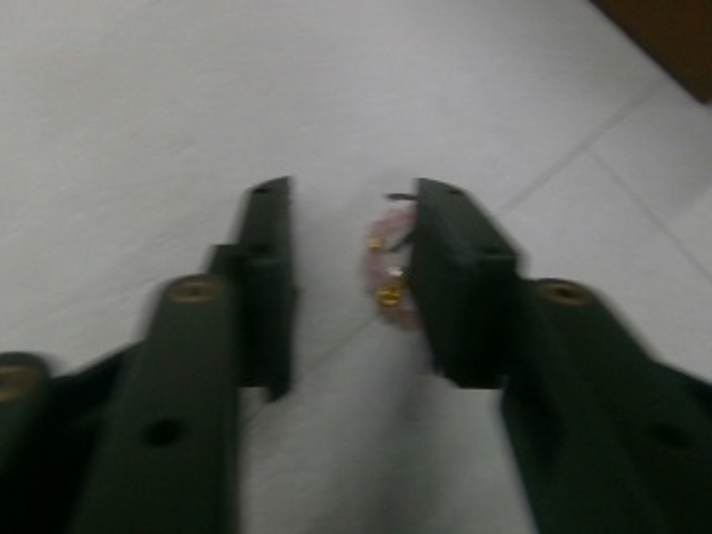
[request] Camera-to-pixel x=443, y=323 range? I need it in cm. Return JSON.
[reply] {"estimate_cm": 8.0}
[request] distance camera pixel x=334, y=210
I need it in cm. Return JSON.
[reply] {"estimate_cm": 11.0}
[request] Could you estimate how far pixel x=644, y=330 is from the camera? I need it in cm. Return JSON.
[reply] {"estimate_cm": 11.0}
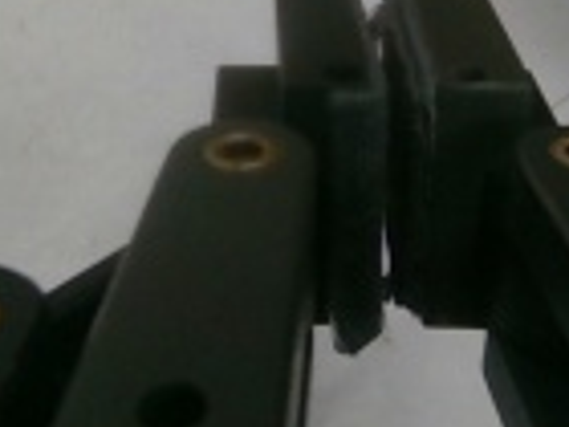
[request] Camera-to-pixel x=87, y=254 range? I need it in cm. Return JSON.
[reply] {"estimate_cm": 15.1}
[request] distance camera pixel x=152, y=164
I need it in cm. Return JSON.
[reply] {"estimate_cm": 15.6}
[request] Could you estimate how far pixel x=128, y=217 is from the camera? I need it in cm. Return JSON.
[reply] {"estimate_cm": 15.3}
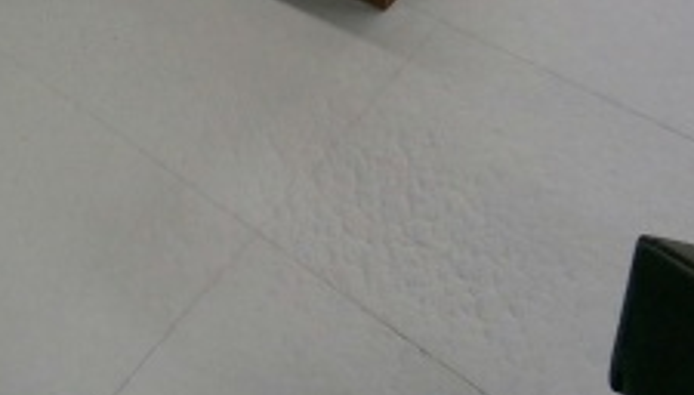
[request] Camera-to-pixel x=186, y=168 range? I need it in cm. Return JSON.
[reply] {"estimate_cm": 19.8}
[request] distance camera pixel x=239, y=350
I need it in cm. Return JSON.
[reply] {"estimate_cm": 17.1}
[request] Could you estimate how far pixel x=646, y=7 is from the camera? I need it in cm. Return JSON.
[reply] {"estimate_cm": 22.6}
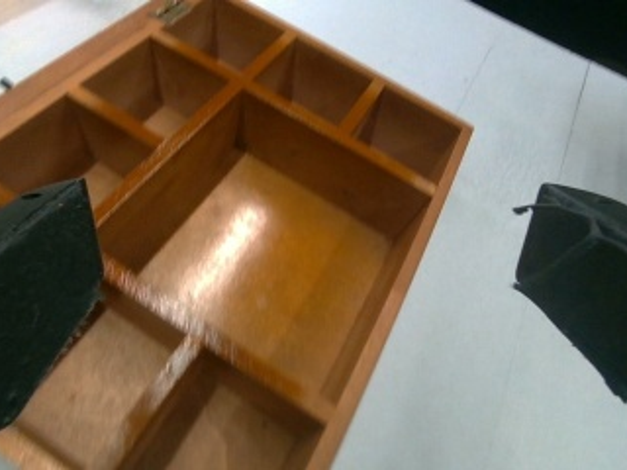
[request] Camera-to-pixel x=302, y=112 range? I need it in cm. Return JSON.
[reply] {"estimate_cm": 23.3}
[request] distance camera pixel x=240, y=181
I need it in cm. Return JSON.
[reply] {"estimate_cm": 26.1}
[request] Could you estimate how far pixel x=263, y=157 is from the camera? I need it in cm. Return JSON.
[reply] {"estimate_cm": 26.7}
